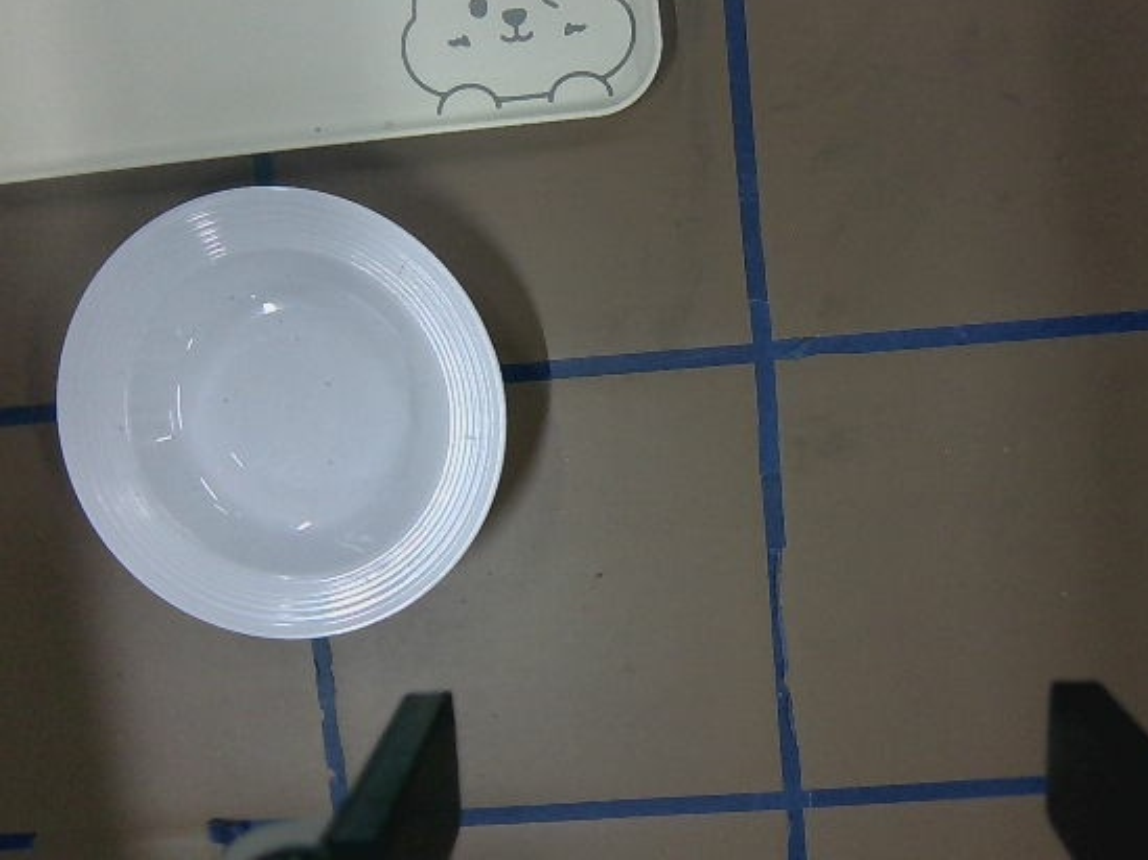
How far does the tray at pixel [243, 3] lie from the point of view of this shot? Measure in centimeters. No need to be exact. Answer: 48 centimeters
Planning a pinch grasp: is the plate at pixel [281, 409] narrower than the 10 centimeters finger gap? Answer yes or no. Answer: no
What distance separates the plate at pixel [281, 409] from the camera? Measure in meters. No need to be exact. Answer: 0.50 meters
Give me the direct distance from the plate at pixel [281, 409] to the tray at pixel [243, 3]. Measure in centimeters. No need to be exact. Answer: 20 centimeters
